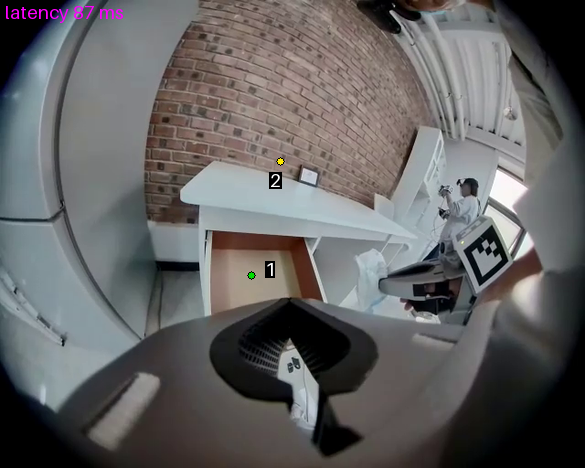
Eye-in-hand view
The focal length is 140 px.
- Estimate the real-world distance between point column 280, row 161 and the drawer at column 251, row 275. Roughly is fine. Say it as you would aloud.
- sixty-six centimetres
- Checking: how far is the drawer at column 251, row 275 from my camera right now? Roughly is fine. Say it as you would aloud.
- thirty-nine centimetres
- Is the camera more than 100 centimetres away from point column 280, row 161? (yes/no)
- no
